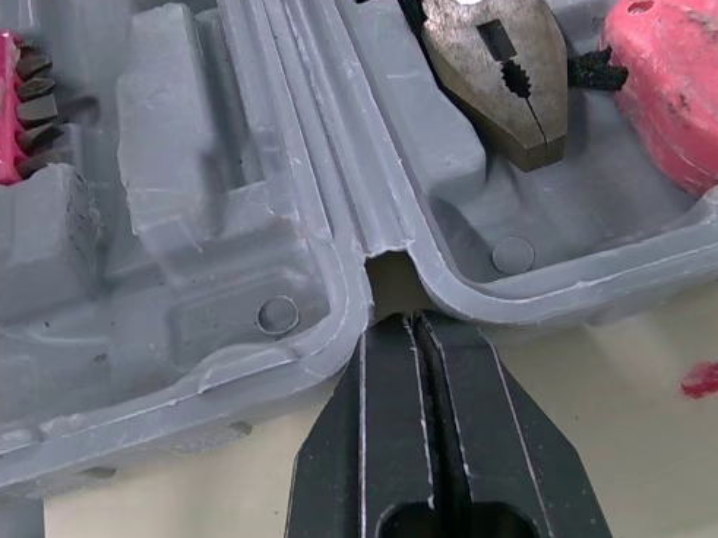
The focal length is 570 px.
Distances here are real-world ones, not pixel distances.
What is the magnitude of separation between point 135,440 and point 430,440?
0.047 m

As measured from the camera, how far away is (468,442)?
63mm

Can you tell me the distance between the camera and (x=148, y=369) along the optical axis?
0.360 feet

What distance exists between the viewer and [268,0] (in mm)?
131

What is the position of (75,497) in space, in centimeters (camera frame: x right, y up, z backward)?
(-5.4, -4.3, -10.6)

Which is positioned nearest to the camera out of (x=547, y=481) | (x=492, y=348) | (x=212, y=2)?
(x=547, y=481)

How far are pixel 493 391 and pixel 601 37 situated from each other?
8.7 centimetres

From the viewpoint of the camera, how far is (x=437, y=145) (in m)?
0.111

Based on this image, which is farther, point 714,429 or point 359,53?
point 359,53

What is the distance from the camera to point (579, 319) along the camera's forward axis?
0.094 meters

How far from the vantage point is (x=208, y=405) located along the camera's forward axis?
0.086 metres

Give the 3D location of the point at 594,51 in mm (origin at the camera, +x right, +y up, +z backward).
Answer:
(49, 45, -121)

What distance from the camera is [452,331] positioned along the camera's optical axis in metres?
0.090

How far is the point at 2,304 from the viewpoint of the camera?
0.373 ft

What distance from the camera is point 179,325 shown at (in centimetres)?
11.3

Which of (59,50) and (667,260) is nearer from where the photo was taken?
(667,260)

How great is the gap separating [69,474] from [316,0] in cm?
10.6

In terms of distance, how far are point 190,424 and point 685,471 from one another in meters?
0.082

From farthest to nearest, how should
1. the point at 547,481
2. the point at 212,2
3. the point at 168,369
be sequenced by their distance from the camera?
the point at 212,2 → the point at 168,369 → the point at 547,481

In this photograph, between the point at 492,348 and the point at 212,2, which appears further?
the point at 212,2

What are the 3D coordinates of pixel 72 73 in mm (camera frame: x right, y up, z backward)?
(-73, 50, -149)

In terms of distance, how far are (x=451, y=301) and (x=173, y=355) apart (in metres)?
0.056

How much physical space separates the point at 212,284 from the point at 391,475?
6.7cm
